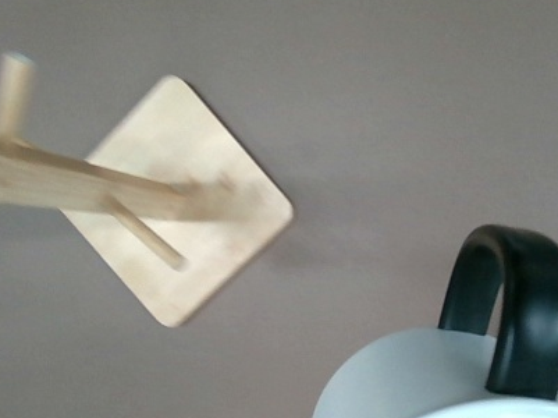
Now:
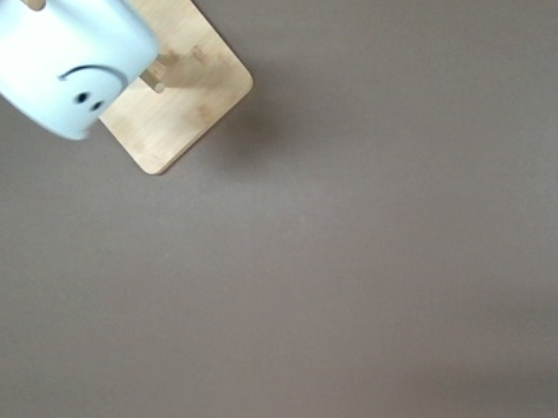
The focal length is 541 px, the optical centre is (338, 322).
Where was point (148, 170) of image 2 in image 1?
[165, 322]
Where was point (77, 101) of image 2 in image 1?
moved
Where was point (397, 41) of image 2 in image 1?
[476, 156]
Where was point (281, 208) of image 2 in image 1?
[332, 364]
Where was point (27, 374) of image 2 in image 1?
out of view
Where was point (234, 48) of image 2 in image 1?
[269, 170]
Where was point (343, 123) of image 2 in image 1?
[408, 259]
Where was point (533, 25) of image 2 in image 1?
out of view
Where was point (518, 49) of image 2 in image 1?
out of view
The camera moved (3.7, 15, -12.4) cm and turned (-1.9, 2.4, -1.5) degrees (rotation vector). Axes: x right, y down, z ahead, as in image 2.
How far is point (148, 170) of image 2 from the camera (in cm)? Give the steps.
Same point in image 1: (165, 322)
Lens distortion: small
With the camera's turn undone = (165, 322) rotated by (1.9, -2.4, 1.5) degrees = (140, 299)
Shift in y = 299 - 170 = 129 px
Pixels from centre = 299 - 322 = -23 px
Depth = (focal length × move down - pixels from centre × move ahead) / shift = (541 × 15 - (-23) × (-12.4)) / 129 = (8115 - 285.2) / 129 = 7829.8 / 129 = 60.7 cm
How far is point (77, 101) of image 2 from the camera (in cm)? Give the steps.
Same point in image 1: it moved, so can't triangulate
Depth by eye ≈ 34.1 cm
